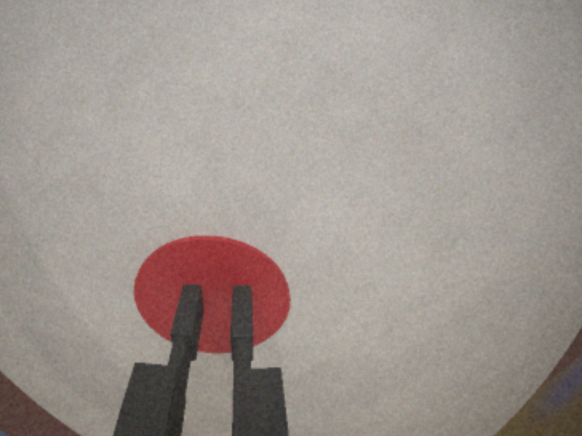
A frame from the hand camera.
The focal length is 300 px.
how much do i slide the jaws over and up or down so they're lined up on point 27,366
Answer in centimetres. Round it. Digits only. Use signs: + is left and up.

(20, -11)

how much do i slide the jaws over and up or down so they're lined up on point 539,216
Answer in centimetres. Round it. Digits only. Use signs: + is left and up.

(-23, 4)

how much do i slide the jaws over and up or down so they're lined up on point 309,288
Answer in centimetres. Round it. Digits only. Use signs: + is left and up.

(-5, 0)

